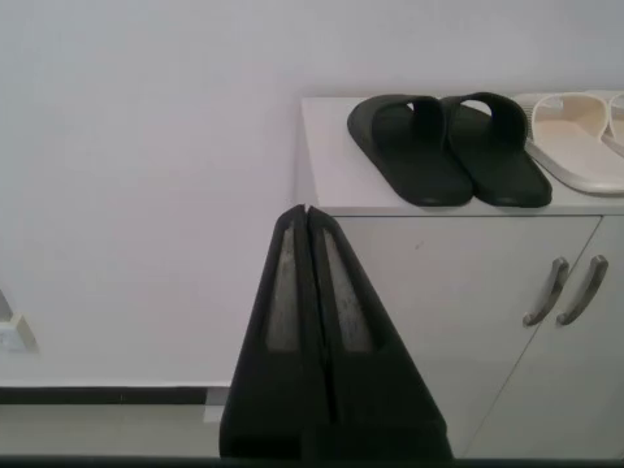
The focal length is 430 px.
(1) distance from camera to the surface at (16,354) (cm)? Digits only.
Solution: 77.6
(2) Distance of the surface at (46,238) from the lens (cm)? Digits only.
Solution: 62.8
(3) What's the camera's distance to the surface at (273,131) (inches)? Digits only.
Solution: 22.6
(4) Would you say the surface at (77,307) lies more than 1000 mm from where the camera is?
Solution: Nope
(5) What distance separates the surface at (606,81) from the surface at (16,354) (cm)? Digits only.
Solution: 108.9
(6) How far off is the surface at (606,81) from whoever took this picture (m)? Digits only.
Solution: 0.600
